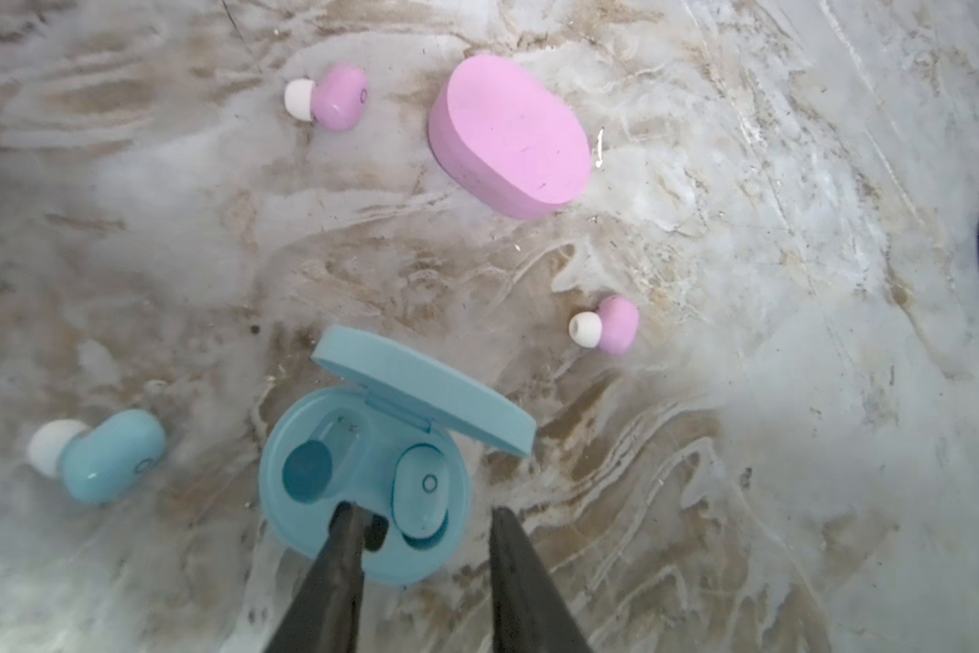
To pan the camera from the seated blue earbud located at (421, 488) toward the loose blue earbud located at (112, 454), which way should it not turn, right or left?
right
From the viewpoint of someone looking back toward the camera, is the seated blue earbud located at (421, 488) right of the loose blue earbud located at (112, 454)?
no
